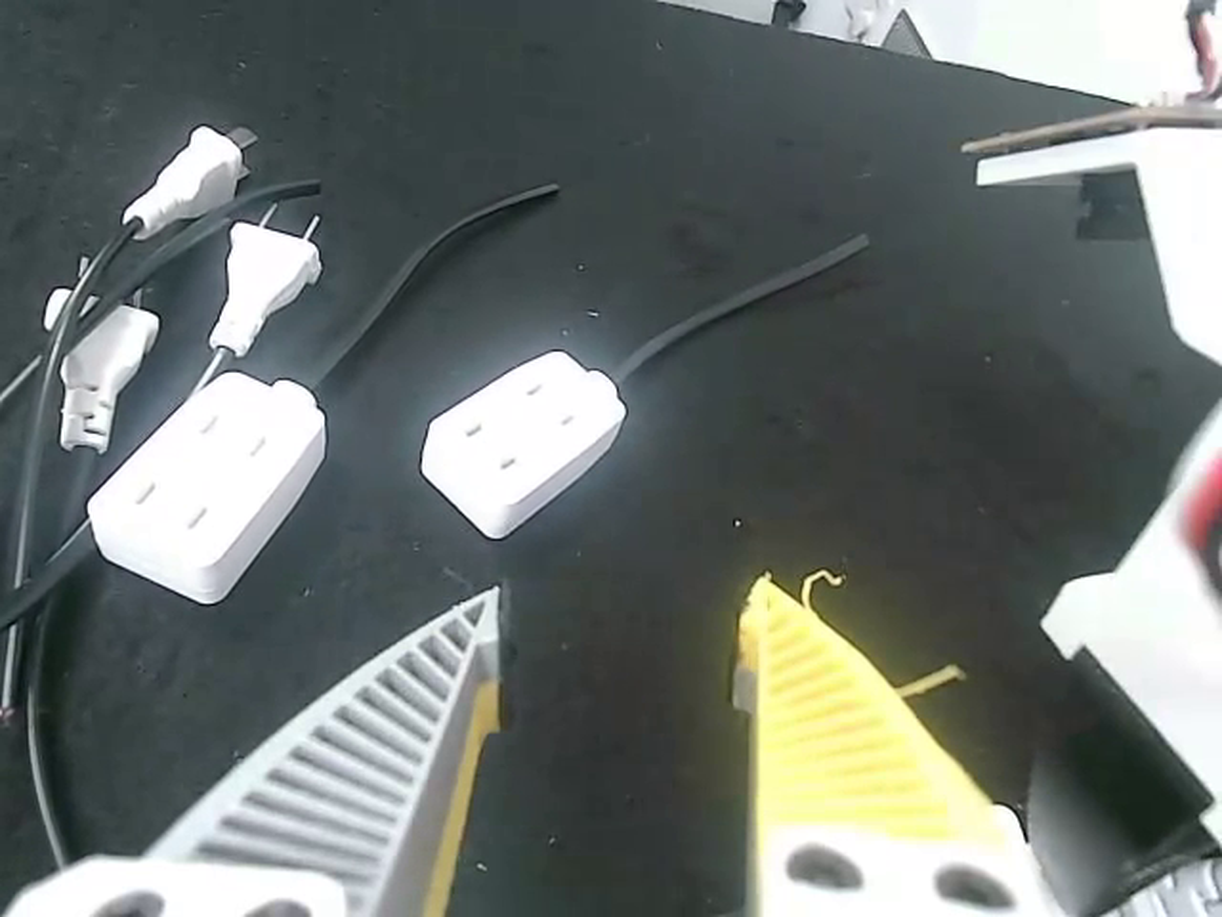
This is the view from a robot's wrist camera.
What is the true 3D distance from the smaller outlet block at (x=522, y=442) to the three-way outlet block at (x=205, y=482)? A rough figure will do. ~0.07 metres
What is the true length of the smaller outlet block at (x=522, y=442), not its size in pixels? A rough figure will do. ~0.05 metres
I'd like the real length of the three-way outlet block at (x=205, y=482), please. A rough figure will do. ~0.06 metres
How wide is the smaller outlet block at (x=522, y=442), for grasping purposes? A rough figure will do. ~0.03 metres
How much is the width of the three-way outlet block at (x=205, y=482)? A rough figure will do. ~0.03 metres
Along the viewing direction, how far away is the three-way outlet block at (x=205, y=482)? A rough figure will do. ~0.19 metres
